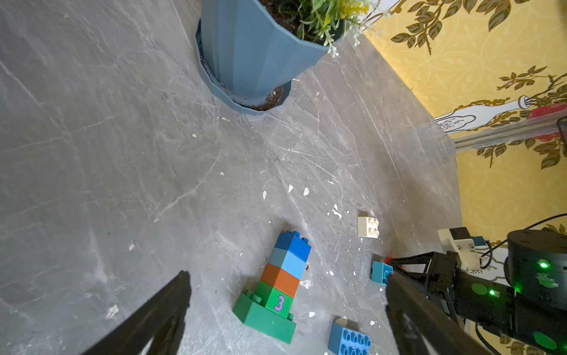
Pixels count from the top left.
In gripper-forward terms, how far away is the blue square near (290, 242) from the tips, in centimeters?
Around 11.3 cm forward.

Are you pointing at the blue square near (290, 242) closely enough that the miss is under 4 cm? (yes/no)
No

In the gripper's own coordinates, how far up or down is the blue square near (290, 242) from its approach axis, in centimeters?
It's 8.8 cm down.

